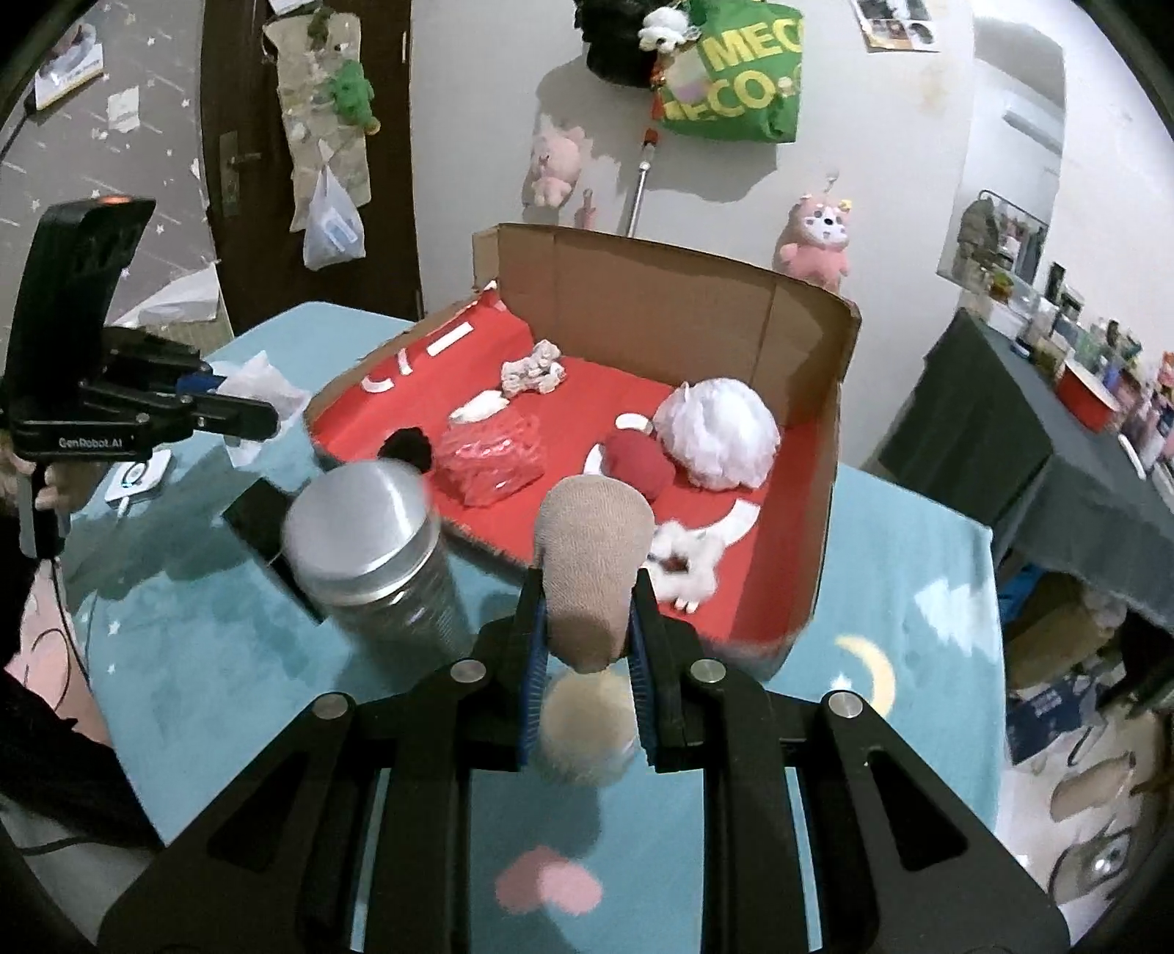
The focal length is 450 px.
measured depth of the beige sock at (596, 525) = 4 in
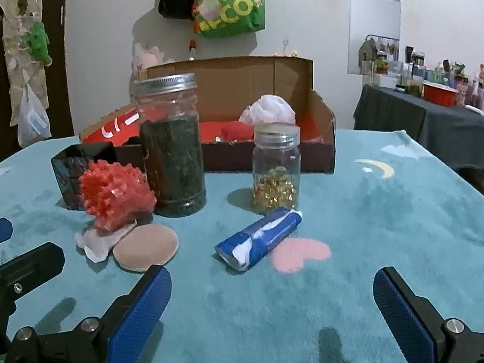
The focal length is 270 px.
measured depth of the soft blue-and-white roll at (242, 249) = 7 in
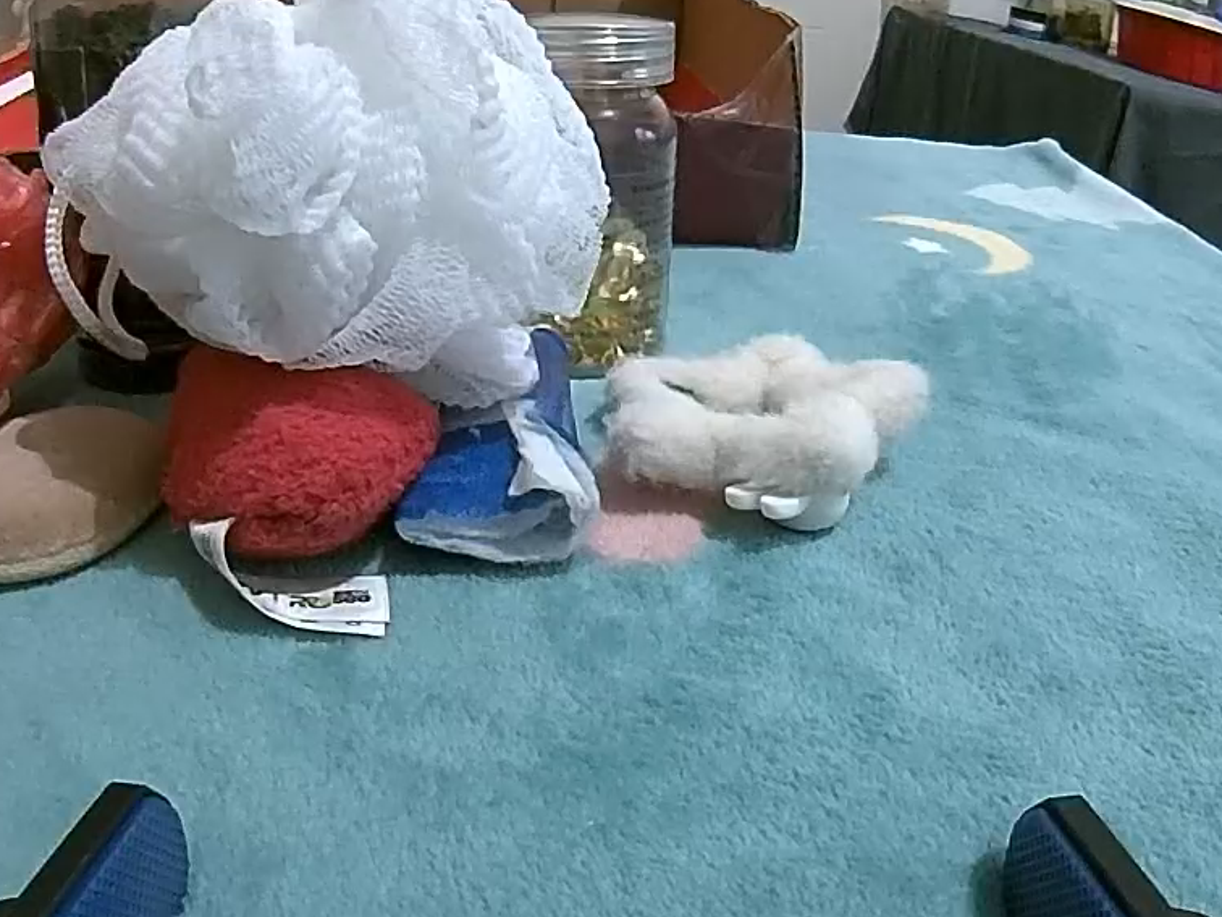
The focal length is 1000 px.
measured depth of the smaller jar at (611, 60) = 7 in
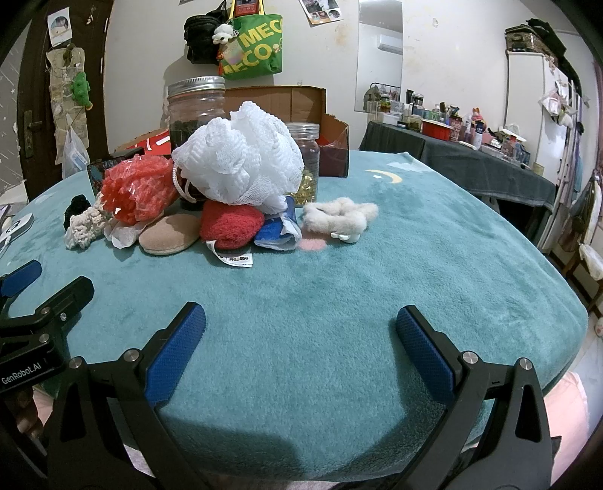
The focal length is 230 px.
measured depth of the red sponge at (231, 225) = 6 in
